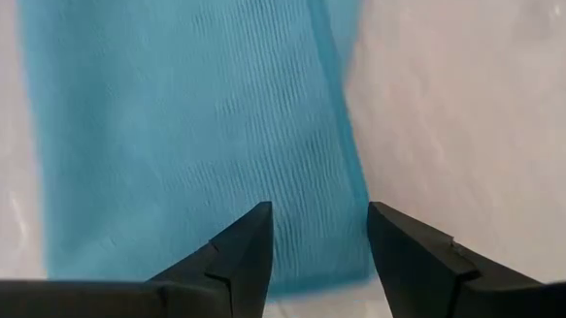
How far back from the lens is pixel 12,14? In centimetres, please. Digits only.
15.8
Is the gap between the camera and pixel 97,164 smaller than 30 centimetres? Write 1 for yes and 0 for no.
1
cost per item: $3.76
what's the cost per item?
the cost per item is $3.76.
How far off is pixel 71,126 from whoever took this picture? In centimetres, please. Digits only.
15.2
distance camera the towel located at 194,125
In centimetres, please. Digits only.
14.8
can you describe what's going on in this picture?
a piece of blue ribbed cloth is lying on a pale, slightly shiny surface. two black gripper fingers reach in from the bottom of the view, close to the cloth's lower corner. the picture is a bit blurry.
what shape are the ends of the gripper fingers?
angular and wedge-like
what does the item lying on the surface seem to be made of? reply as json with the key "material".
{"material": "fabric"}
